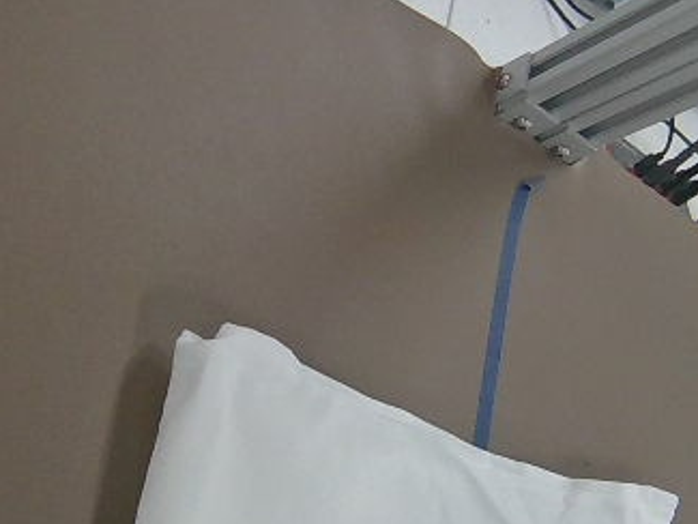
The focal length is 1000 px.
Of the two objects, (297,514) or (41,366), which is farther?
(297,514)

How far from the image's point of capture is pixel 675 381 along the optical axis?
0.62 metres

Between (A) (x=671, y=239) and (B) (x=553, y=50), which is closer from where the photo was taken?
(B) (x=553, y=50)

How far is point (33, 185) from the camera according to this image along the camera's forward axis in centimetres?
38.5

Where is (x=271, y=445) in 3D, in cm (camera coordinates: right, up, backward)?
(-3.3, -7.8, -42.2)

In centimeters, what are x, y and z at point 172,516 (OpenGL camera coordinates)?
(-6.9, -10.0, -38.3)

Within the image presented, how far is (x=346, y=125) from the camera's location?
50.1 centimetres

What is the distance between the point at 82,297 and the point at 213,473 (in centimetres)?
8.9

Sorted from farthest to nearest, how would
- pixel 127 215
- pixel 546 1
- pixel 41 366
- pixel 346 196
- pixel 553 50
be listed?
pixel 546 1
pixel 553 50
pixel 346 196
pixel 127 215
pixel 41 366

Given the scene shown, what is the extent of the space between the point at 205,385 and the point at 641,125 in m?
0.29

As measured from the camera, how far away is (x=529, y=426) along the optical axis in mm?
527

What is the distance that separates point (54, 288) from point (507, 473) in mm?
251

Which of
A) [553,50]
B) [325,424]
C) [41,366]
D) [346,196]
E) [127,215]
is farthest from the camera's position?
[553,50]

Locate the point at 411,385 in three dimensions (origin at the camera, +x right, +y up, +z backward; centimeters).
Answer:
(3.0, -6.0, -48.2)

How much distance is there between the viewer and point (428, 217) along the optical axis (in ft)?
1.70

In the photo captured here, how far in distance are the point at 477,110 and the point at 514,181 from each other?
1.75 inches

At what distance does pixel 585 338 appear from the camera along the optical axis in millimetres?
575

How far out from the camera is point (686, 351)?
634mm

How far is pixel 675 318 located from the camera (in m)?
0.64

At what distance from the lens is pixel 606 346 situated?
0.58 m

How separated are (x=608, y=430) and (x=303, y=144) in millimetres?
240

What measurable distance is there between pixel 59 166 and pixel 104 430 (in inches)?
4.21
